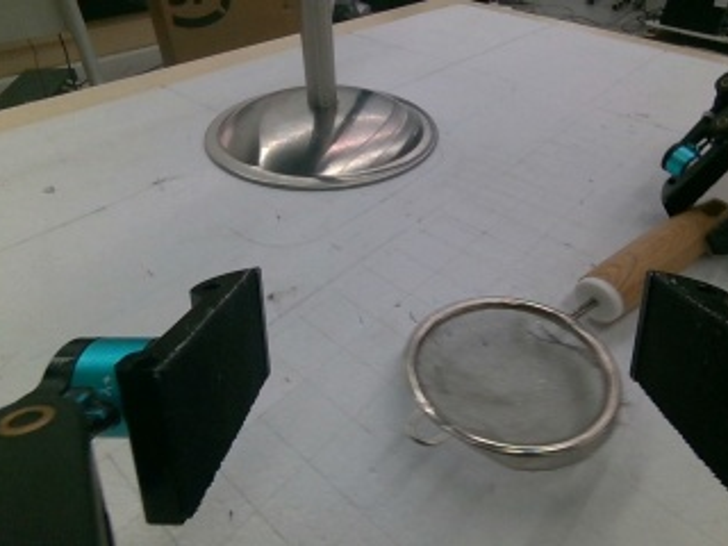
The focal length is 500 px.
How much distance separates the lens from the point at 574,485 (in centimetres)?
14.5

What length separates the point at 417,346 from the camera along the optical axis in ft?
0.61

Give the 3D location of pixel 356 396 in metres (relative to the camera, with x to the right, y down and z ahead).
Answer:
(-0.002, 0.043, 0.171)

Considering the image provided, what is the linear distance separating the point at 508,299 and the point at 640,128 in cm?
22.2

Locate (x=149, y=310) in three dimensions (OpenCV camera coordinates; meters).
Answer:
(-0.086, 0.015, 0.205)

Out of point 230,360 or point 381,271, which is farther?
point 381,271

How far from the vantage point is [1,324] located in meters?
0.20

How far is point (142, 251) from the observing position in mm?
234

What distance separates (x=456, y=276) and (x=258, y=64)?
303mm

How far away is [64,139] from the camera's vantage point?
320 millimetres

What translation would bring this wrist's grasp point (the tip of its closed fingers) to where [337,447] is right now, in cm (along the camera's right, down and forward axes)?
(-2.7, 4.8, 4.5)

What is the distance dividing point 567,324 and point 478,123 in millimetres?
194

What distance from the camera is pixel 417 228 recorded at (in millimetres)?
246

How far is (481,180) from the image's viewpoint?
0.28m

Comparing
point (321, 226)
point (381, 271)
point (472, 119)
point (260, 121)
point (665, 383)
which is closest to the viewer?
point (665, 383)

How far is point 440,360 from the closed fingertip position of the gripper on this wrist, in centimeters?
7.5

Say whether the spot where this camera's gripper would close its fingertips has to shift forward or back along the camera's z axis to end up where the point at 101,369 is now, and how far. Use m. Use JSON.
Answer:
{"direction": "back", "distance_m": 0.033}

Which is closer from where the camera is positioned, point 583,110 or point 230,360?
point 230,360

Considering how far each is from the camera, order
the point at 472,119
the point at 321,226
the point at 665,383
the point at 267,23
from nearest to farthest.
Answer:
the point at 665,383 < the point at 321,226 < the point at 472,119 < the point at 267,23

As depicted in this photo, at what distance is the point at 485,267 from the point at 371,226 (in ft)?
0.20

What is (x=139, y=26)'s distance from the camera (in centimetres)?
231.8

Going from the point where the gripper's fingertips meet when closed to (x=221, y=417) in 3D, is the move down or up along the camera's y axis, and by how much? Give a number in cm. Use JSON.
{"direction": "down", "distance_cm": 1.7}

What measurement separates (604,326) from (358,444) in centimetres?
11.1

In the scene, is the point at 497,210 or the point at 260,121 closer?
the point at 497,210

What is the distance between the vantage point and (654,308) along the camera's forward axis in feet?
0.30

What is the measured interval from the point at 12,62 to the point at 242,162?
2.29 meters

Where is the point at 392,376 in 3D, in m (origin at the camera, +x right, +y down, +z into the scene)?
(0.011, 0.037, 0.178)
